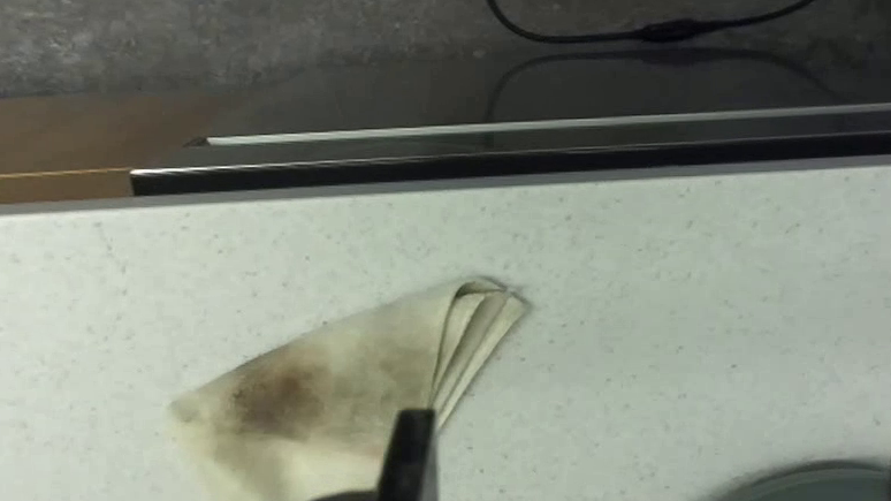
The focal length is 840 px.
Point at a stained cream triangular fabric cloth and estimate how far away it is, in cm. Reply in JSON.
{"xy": [333, 387], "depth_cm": 46.1}
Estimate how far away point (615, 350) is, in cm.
47.9
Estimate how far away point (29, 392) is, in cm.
46.9
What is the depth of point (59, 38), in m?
1.240
